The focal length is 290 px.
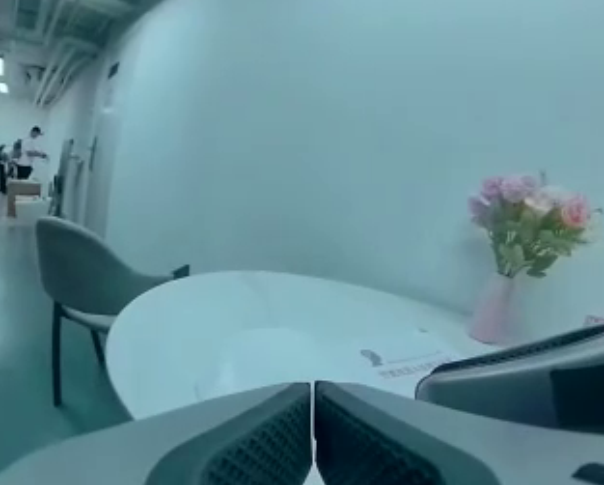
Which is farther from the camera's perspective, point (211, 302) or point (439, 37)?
point (439, 37)

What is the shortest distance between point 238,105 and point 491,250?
1052 millimetres

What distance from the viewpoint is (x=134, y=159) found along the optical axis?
185.0 centimetres

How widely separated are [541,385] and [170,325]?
1.262ft

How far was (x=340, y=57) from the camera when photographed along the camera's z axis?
0.820m

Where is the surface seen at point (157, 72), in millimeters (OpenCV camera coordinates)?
(-975, -1138, 1696)

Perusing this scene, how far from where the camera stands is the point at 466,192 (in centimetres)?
61.0

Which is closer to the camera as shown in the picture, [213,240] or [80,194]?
[213,240]

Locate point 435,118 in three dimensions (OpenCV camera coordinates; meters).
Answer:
(0.327, -0.306, 0.650)

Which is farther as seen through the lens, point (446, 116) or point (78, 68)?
point (78, 68)

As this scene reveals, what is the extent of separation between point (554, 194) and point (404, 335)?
34.6 centimetres

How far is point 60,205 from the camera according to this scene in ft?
10.365

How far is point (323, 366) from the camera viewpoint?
1.094 ft

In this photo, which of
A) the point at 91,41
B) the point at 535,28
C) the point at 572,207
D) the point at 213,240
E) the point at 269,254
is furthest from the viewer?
the point at 91,41

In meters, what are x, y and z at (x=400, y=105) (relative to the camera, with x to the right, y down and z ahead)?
(0.257, -0.363, 0.705)

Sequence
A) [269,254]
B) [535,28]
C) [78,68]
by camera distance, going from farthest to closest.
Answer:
[78,68] > [269,254] > [535,28]

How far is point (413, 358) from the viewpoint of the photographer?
0.351 m

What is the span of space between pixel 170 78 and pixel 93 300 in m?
1.418

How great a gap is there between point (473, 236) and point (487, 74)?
1.284ft

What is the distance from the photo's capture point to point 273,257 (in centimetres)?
99.3

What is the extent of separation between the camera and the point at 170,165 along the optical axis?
148.8 centimetres

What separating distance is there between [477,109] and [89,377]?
184.6 centimetres

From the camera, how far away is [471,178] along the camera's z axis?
601 millimetres
